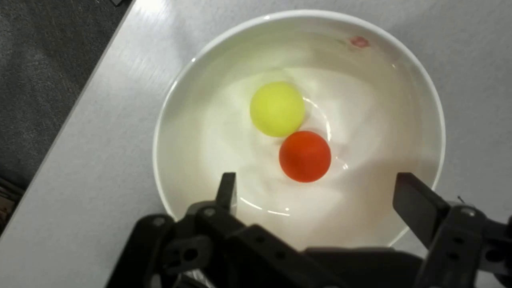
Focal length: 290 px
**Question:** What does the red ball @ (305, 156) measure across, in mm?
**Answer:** 38 mm

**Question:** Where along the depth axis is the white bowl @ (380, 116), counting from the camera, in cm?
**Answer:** 20.9 cm

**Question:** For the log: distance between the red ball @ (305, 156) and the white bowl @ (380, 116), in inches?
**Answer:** 2.4 in

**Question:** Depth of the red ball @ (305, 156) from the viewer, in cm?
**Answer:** 21.4 cm

